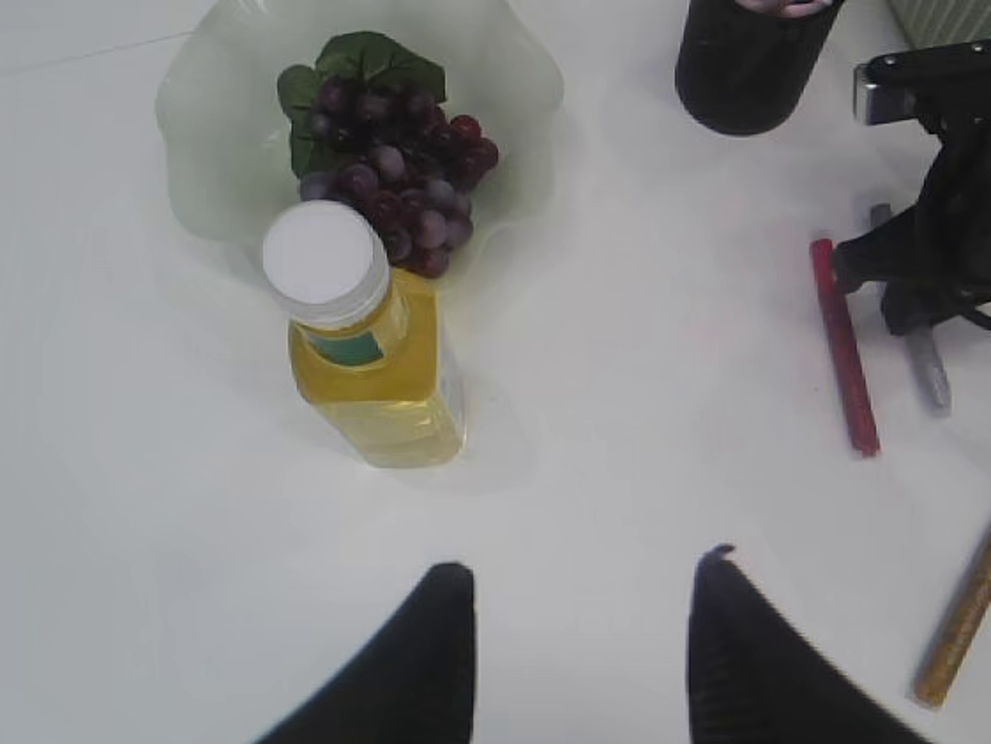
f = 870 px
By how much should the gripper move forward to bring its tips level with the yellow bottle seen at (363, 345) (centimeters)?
20.5 cm.
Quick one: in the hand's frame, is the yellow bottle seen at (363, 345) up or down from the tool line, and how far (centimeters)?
Down: 2.5 cm.
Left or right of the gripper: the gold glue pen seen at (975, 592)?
Right.
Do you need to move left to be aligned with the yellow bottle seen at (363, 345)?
Yep.
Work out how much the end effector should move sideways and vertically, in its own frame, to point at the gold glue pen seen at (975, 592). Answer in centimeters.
Right: 20.5 cm, down: 18.1 cm.
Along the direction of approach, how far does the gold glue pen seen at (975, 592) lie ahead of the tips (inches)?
11.1 in.
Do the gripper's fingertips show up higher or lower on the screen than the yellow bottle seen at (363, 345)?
Lower.
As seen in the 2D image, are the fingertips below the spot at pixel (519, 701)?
Nope.
